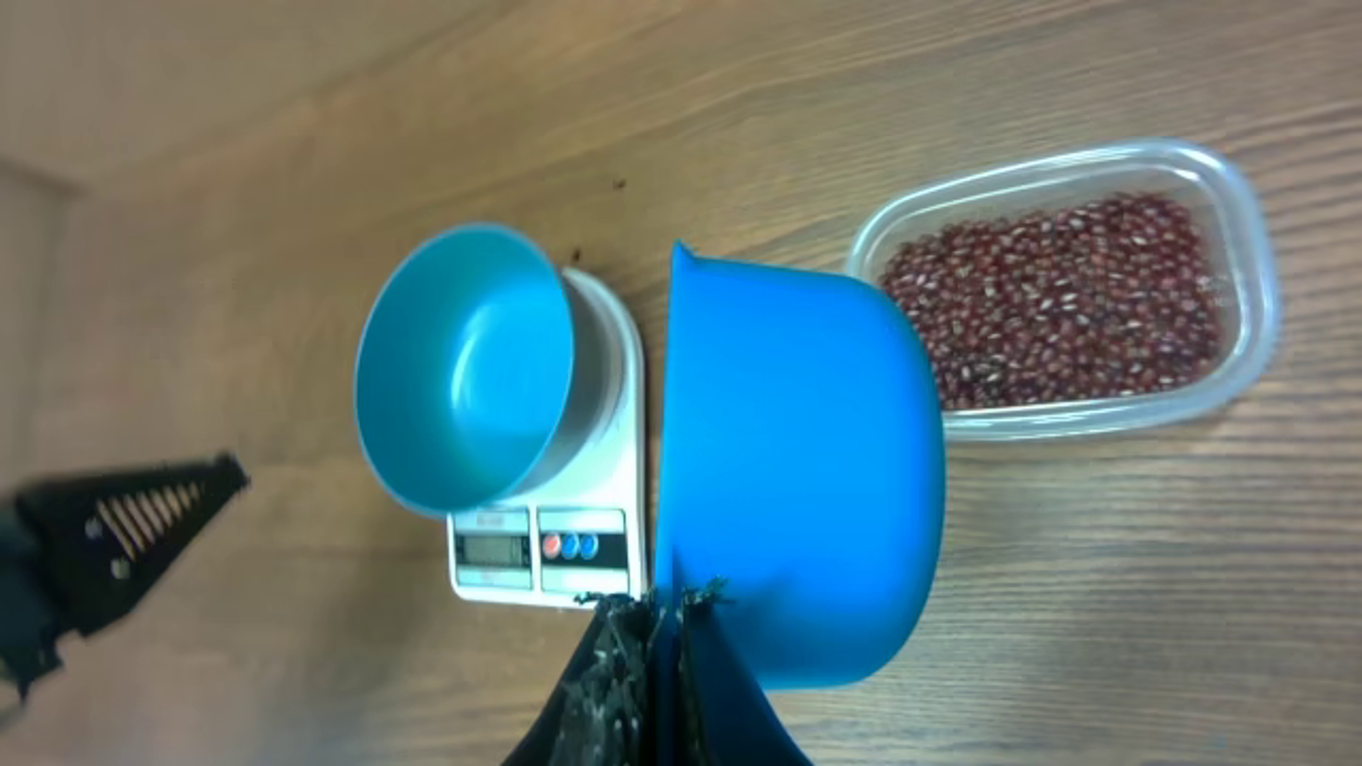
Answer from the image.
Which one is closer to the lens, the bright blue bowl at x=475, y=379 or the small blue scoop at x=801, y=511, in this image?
Pretty sure it's the small blue scoop.
